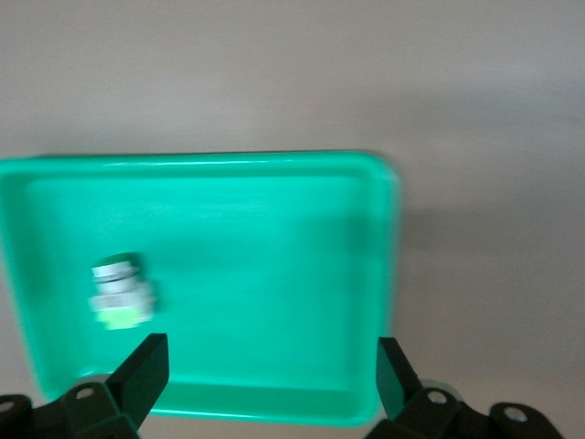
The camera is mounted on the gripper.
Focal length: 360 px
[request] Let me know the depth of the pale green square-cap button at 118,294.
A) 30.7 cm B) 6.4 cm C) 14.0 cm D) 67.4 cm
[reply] A)
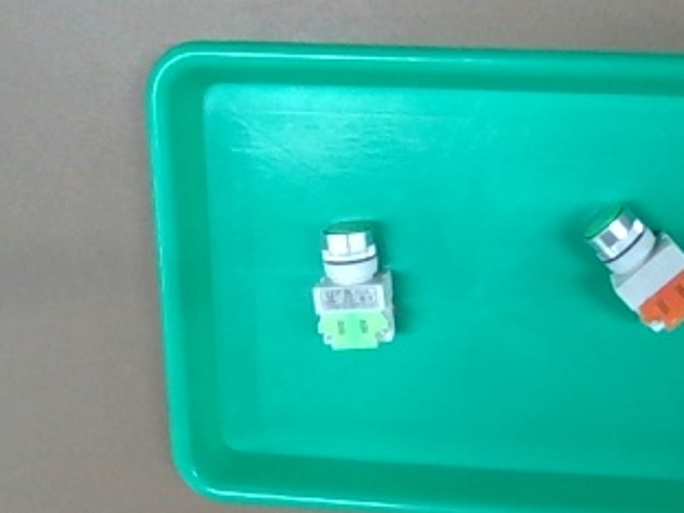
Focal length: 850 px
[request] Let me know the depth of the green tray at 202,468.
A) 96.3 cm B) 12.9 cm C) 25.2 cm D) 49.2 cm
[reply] D)
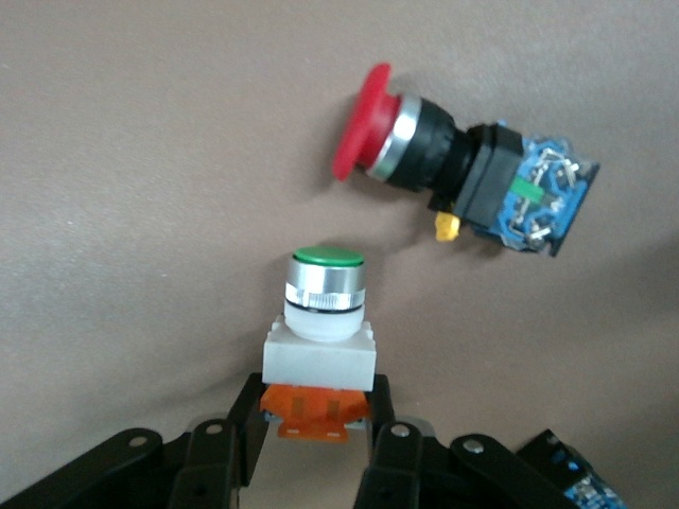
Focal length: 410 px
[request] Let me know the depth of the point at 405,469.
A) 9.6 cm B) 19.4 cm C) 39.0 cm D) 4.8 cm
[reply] A)
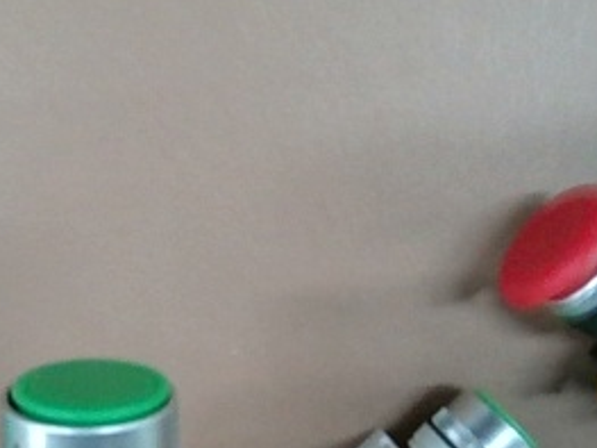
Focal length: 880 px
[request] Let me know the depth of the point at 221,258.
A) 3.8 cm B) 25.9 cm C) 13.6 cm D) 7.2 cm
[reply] B)
